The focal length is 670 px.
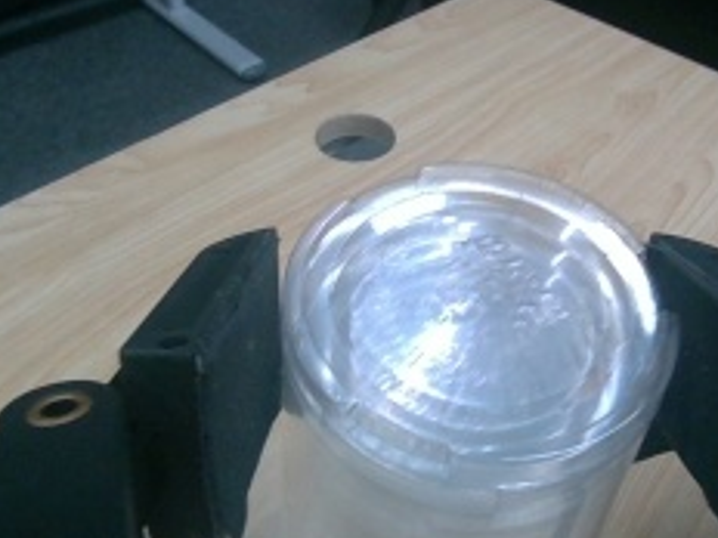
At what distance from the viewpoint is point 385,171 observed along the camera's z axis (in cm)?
39.7

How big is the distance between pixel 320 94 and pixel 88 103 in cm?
117.6

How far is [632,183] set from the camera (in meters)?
0.39

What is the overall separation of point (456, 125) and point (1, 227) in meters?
0.27

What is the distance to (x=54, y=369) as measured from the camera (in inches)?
11.94

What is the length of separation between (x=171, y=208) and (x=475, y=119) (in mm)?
199

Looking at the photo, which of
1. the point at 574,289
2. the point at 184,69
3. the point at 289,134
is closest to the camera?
the point at 574,289

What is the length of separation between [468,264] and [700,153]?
1.250ft

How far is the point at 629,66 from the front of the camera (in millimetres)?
482

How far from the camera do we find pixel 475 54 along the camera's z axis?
0.49 meters

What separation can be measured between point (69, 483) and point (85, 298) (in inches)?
11.41

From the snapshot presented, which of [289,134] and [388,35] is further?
[388,35]

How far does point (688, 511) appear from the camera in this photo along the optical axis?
0.26m

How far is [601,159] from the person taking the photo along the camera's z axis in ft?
1.34

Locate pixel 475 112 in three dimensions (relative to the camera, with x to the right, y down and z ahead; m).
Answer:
(0.077, -0.103, 0.439)

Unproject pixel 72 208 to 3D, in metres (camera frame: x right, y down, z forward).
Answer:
(-0.155, -0.033, 0.375)

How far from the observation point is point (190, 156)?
0.41 meters

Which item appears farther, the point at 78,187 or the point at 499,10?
the point at 499,10

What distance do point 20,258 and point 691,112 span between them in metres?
0.42

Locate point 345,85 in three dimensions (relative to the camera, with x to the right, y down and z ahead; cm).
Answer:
(-0.9, -12.6, 46.0)

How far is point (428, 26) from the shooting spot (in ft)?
1.70

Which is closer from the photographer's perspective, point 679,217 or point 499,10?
point 679,217

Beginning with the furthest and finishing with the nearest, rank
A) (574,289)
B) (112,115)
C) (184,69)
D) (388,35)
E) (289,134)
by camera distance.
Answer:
(184,69)
(112,115)
(388,35)
(289,134)
(574,289)
